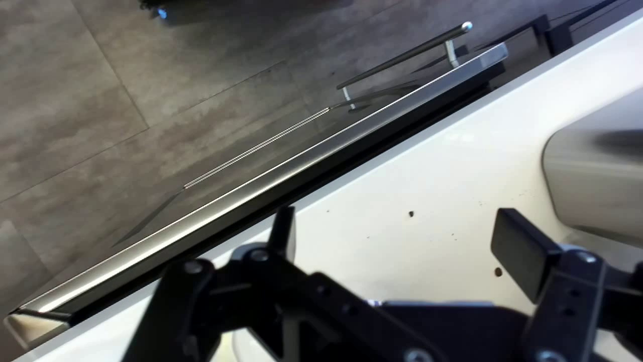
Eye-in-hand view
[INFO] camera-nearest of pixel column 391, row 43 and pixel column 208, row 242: pixel column 208, row 242
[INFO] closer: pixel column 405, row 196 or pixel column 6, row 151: pixel column 405, row 196
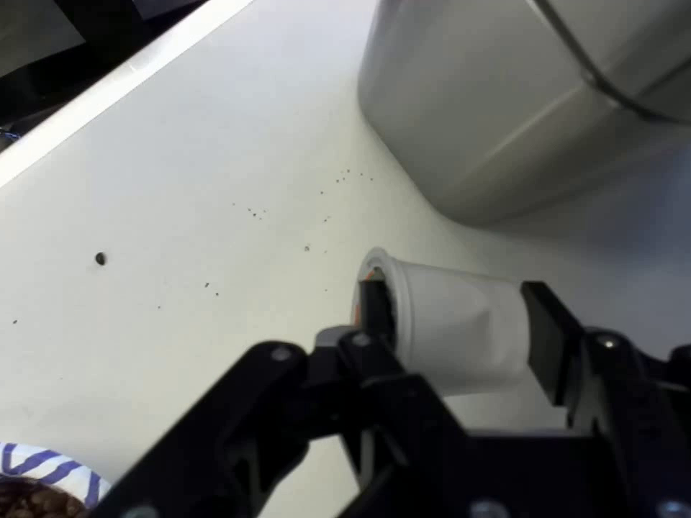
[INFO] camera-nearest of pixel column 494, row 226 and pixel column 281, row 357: pixel column 281, row 357
